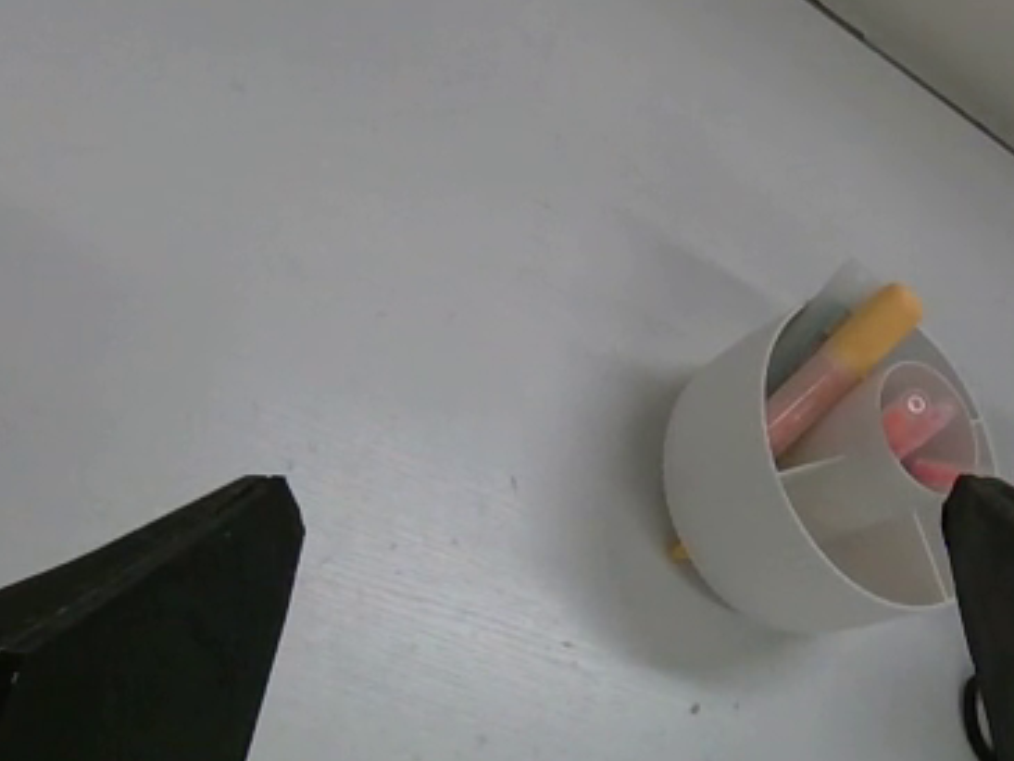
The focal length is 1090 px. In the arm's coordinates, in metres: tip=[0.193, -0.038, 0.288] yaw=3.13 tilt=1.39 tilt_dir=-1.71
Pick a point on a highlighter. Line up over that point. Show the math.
Highlighter: at (887, 315)
Going straight down, the gripper lands at: (170, 742)
Gap right in the image ~ 0.232 m
Gap up in the image ~ 0.178 m
Image right, in the arm's axes = (cos(yaw), sin(yaw)) = (cos(3.13), sin(3.13)) = (-1.000, 0.012)
Image up, in the arm's axes = (-sin(yaw), cos(yaw)) = (-0.012, -1.000)
Move = gap right * image right + gap up * image up = 0.232 * (-1.000, 0.012) + 0.178 * (-0.012, -1.000) = (-0.234, -0.175) m
New position = tip + move = (0.193, -0.038) + (-0.234, -0.175) = (-0.041, -0.213) m
Distance to move = sqrt((-0.234)**2 + (-0.175)**2) = 0.292 m
Already lined up (within 0.02 m)? 0.292 >= 0.02, so no
